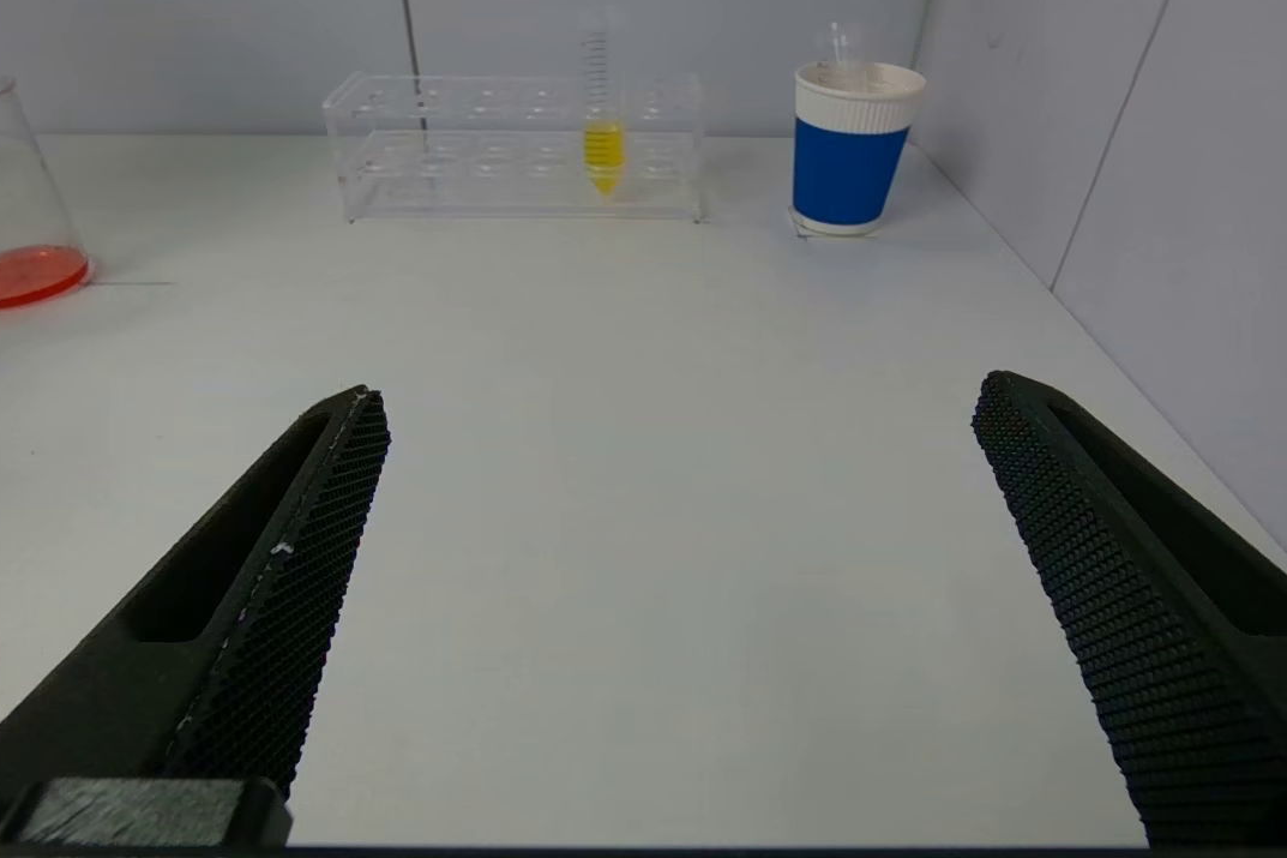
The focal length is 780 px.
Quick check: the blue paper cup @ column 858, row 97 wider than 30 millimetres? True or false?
True.
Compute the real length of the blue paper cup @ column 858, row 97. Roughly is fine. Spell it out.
One hundred nine millimetres.
